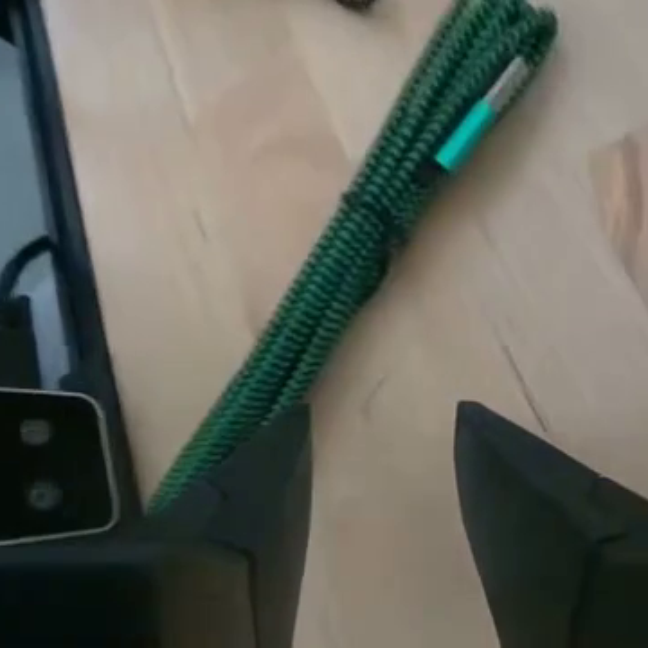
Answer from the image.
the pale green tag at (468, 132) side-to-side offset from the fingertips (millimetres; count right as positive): 19
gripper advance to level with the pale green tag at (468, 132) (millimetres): 41
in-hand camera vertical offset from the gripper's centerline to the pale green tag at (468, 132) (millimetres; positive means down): -51
